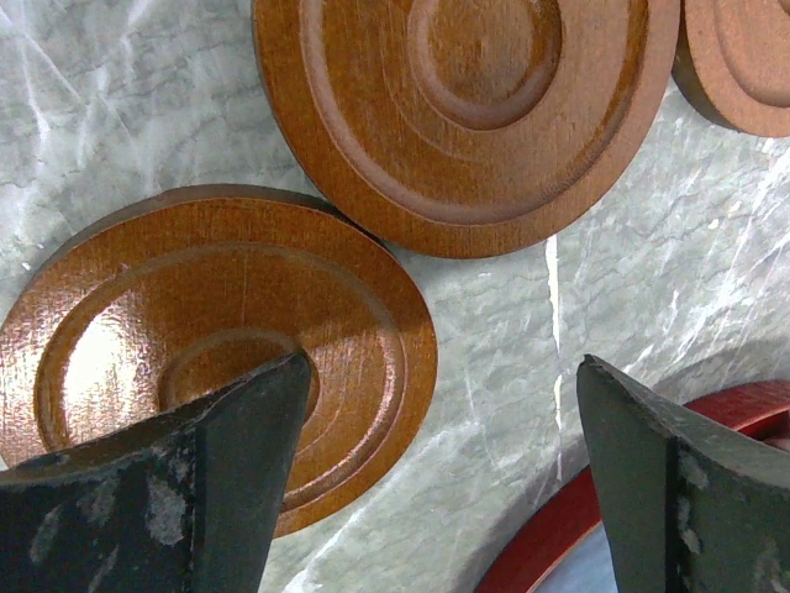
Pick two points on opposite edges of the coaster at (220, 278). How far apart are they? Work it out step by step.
True span ≈ 10.4 cm
Edges: (23, 294), (428, 401)
Apparent span = √((428 − 23)² + (401 − 294)²) = 419 px
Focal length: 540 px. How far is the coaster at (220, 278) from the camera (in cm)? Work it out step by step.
Distance = focal length × true span ÷ apparent span = 540 × 10.4 ÷ 419 = 13.4 cm
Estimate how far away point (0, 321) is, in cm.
12.1
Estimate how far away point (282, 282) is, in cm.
13.3
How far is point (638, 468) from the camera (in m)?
0.098
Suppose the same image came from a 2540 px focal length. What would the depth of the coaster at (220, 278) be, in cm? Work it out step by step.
Distance = focal length × true span ÷ apparent span = 2540 × 10.4 ÷ 419 = 63.0 cm
